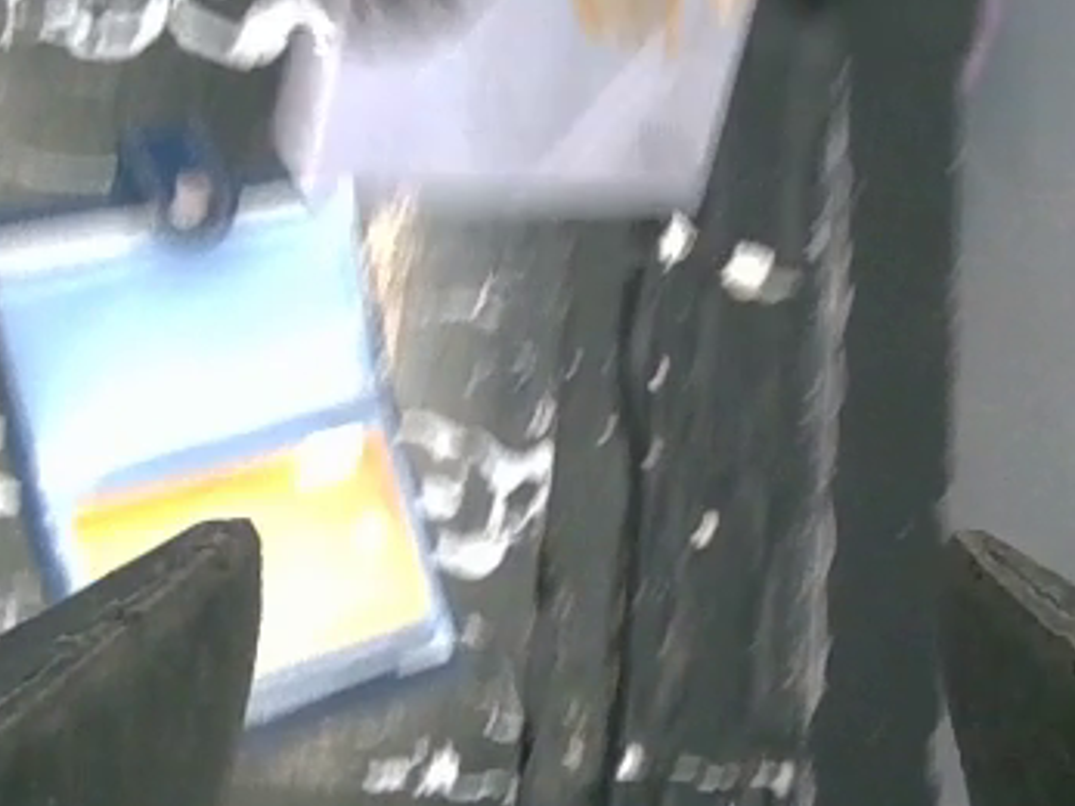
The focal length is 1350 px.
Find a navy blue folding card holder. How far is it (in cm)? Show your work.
Location: (175, 296)
Edge pixels: (24, 472), (381, 381)
Size in the image = √((381 - 24)² + (472 - 381)²) = 368 px
True size ≈ 9.7 cm
Distance = focal length · true size / size in the image = 1350 · 9.7 / 368 = 35.6 cm
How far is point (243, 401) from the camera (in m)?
0.366
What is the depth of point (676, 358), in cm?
44.6
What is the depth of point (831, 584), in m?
0.450
